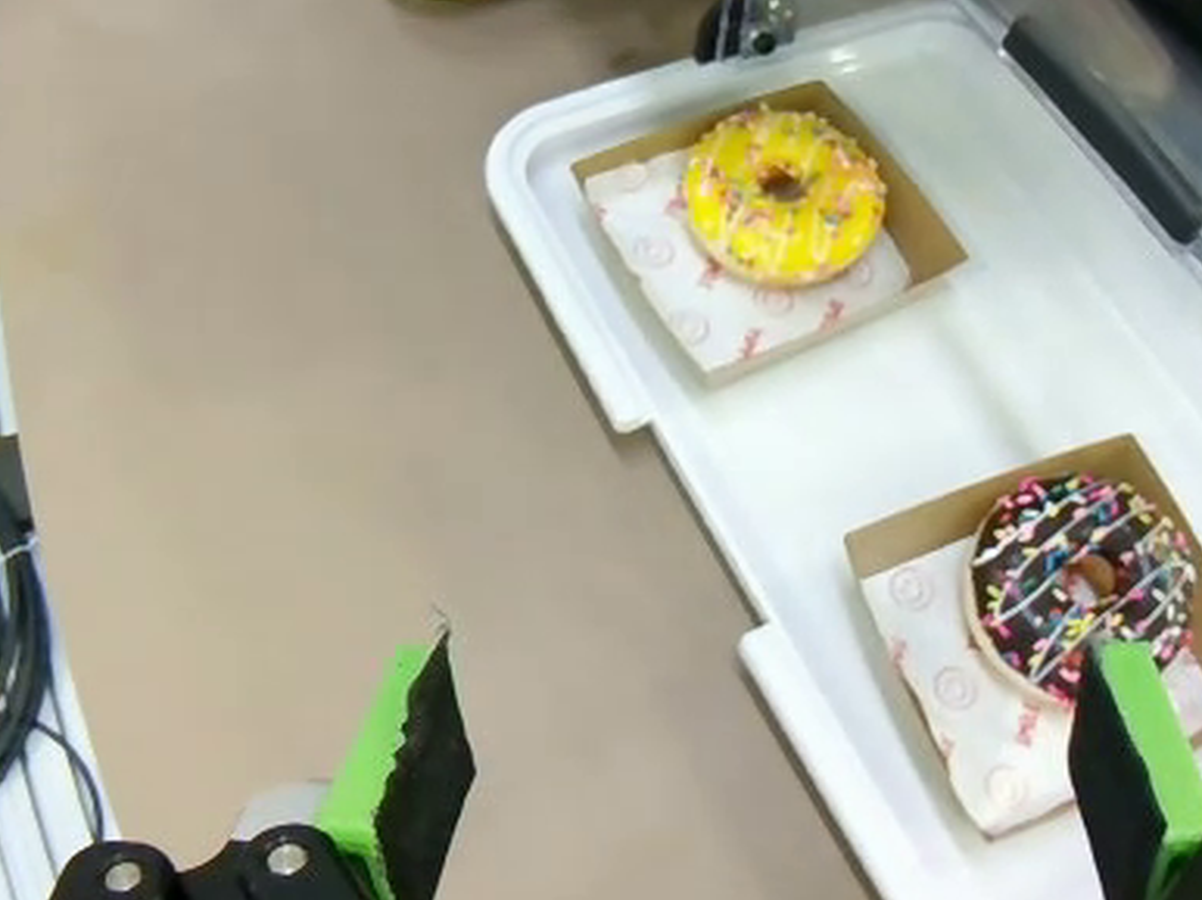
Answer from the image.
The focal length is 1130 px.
Set the gripper width for the yellow donut at (783,194): how wide is it?
a) 63 mm
b) 91 mm
c) 44 mm
d) 30 mm
Answer: b
the sprinkled donut at (1072,552) vs the yellow donut at (783,194), which is further away
a) the sprinkled donut
b) the yellow donut
Answer: b
